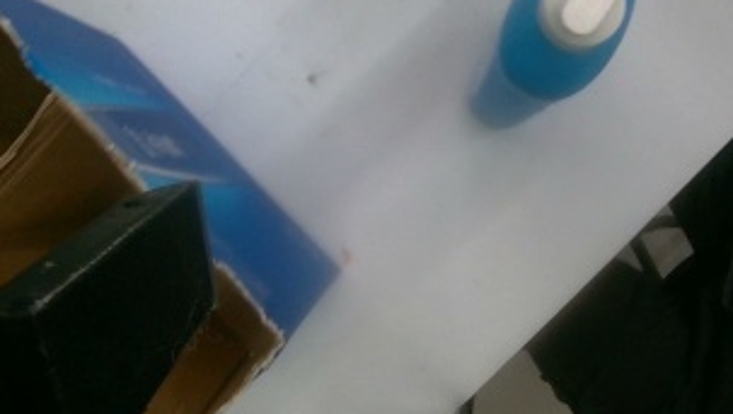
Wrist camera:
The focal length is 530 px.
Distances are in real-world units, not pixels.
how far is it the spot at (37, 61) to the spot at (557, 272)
347 mm
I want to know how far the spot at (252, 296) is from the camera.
246 mm
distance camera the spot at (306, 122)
401 mm
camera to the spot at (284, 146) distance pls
404 mm
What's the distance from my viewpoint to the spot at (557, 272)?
391 mm
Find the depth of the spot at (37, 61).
250 mm
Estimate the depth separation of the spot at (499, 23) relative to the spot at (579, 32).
189 mm
